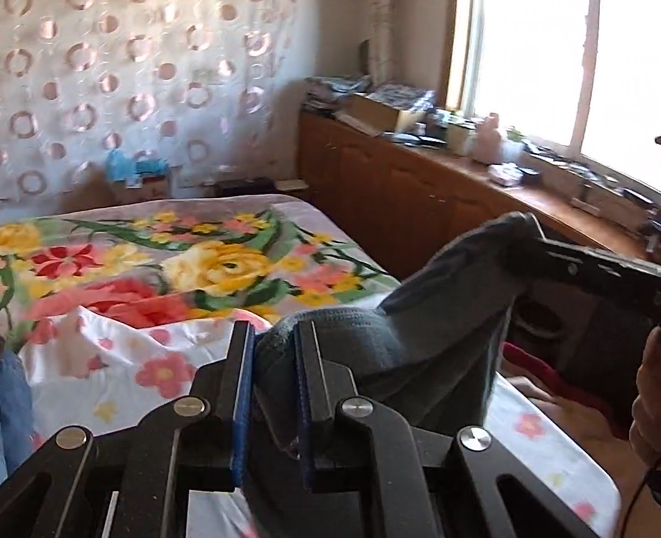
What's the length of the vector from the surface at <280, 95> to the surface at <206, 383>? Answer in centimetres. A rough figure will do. 220 centimetres
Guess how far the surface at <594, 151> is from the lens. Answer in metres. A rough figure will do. 1.38 metres
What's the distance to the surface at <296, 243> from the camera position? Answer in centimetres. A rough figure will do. 126 centimetres
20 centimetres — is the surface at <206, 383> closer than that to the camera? Yes
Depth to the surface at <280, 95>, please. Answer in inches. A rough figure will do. 80 inches
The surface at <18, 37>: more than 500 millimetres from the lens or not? Yes
